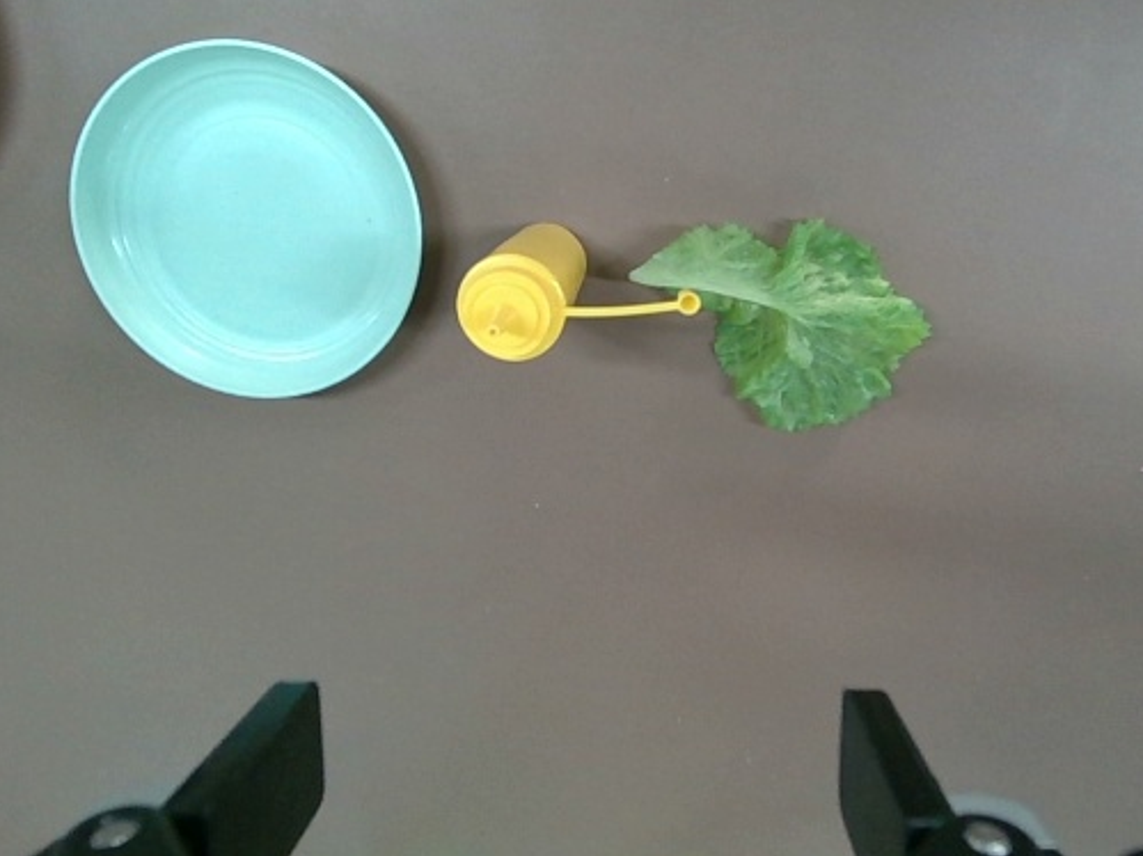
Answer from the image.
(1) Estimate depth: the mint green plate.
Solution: Along the camera's viewing axis, the mint green plate is 51.3 centimetres out.
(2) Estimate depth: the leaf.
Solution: Along the camera's viewing axis, the leaf is 51.0 centimetres out.
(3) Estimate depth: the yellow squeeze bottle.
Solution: Along the camera's viewing axis, the yellow squeeze bottle is 37.5 centimetres out.
